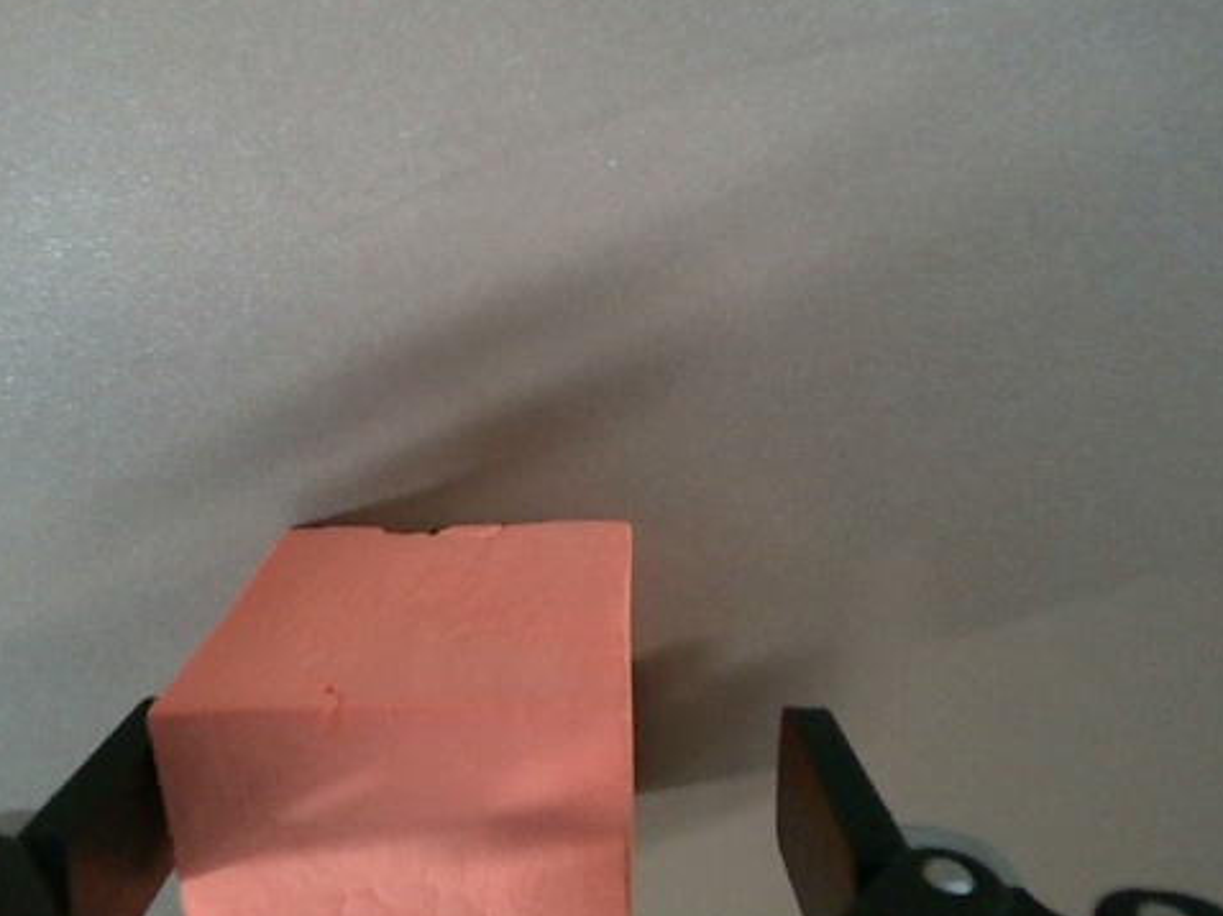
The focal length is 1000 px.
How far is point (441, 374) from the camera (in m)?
0.17
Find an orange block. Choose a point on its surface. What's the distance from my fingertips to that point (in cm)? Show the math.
Where the fingertips would meet: pixel (488, 762), depth ≈ 16.4 cm
Orange block: pixel (397, 735), depth ≈ 12.3 cm
Ahead = object depth - fingertip depth = 12.3 - 16.4 = -4.1 cm
Right of the fingertips ≈ -0.9 cm
Down from the fingertips ≈ -1.9 cm
Distance = sqrt(ahead^2 + right^2 + down^2) = sqrt((-4.1)^2 + (-0.9)^2 + (-1.9)^2) = 4.6 cm
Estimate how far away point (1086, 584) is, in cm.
17.3
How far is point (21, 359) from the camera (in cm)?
17.2
